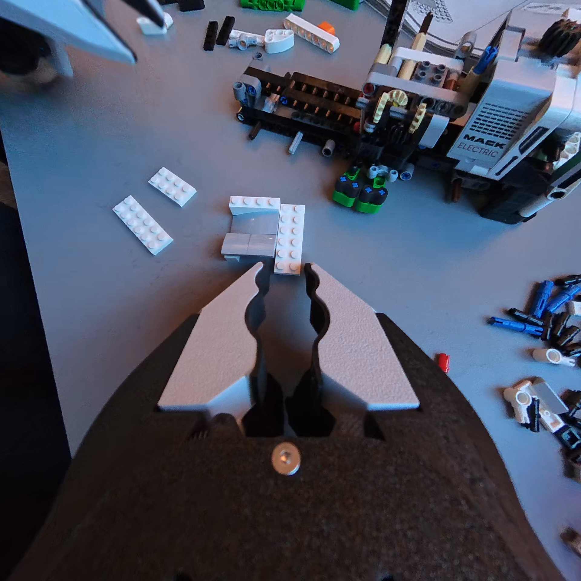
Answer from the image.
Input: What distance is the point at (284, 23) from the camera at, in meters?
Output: That's 0.211 meters.
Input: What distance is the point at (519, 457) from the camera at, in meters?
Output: That's 0.123 meters.
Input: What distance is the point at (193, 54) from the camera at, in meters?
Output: That's 0.211 meters.
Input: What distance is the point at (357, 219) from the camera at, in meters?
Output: That's 0.163 meters.
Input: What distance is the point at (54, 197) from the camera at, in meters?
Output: That's 0.177 meters.
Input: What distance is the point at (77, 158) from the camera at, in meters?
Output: That's 0.186 meters.
